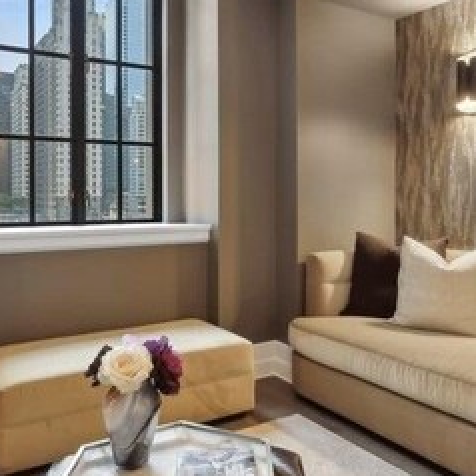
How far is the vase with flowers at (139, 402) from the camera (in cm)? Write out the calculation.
Endpoints: (133, 336), (133, 469)
Actual size: about 37.4 cm
Apparent size = 469 - 336 = 133 px
Focal length: about 550 px
Depth = focal length * actual size / apparent size = 550 * 37.4 / 133 = 154.7 cm
